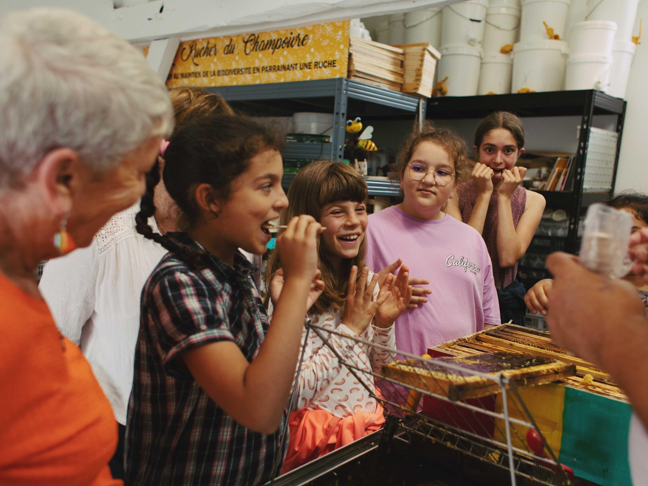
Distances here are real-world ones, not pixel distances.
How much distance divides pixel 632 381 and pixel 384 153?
120 inches

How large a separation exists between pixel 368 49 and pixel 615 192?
2070mm

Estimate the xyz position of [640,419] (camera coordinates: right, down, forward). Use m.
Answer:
(0.32, 0.18, 0.51)

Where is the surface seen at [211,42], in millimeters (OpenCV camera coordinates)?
(-751, -1344, 3517)

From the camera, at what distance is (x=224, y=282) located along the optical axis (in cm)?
95

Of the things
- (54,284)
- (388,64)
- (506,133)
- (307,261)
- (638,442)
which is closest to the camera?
(638,442)

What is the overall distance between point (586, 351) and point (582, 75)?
312 centimetres

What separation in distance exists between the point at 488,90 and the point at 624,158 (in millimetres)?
1050

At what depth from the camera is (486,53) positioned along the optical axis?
3.85 meters

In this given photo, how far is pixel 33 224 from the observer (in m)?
0.55

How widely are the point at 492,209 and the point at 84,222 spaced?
2133mm

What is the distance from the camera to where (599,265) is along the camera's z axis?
0.64 meters

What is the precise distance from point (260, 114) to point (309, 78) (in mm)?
961

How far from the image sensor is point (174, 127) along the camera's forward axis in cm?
119

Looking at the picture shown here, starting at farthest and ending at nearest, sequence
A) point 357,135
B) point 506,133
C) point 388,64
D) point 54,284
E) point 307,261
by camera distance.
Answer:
point 357,135 > point 388,64 > point 506,133 > point 54,284 > point 307,261

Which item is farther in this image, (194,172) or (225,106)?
(225,106)

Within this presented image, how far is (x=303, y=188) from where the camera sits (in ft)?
5.57

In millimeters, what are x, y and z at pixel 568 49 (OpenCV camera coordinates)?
(1663, -1319, 3515)

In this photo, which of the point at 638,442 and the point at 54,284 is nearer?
the point at 638,442

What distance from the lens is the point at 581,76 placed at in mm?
3194

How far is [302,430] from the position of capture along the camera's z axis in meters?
1.34

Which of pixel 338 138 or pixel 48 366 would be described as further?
pixel 338 138

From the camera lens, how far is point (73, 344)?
2.39 feet
